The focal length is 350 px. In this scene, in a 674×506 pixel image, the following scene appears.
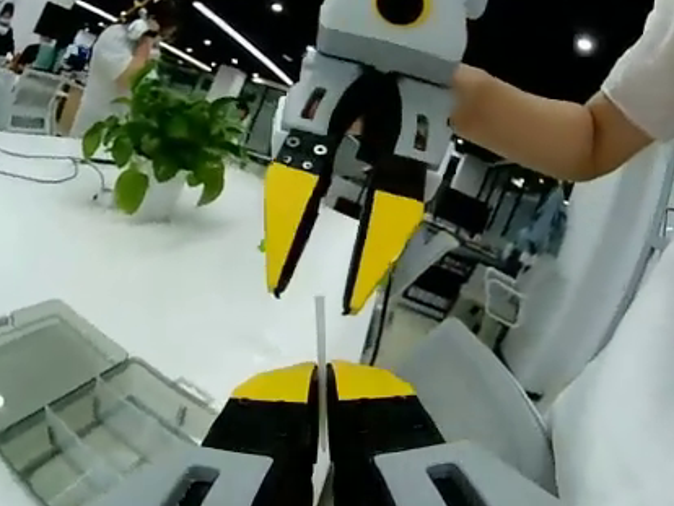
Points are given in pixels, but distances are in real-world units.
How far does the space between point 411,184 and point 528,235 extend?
294.3 centimetres

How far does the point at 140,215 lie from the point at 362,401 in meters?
0.664

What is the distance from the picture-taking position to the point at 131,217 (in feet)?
1.983

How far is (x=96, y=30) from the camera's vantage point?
3560 mm

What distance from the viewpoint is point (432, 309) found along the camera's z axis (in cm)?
301.4

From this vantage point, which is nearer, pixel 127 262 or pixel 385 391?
pixel 385 391

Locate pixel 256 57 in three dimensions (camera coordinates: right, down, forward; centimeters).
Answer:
(-130.8, -317.3, 484.9)

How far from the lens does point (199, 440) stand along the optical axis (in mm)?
243

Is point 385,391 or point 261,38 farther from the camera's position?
point 261,38

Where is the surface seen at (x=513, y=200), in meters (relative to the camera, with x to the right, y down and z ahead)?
(2.546, -0.681, 4.431)

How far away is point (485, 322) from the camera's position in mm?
2929

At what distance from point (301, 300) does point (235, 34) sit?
525.0 centimetres

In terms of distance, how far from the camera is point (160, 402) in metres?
0.243

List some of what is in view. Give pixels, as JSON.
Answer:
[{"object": "thin clear divider", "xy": [321, 337]}]

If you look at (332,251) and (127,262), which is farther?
(332,251)

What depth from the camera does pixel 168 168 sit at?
0.587 m

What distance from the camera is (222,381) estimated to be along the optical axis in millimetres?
336

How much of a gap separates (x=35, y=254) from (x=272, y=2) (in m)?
4.669
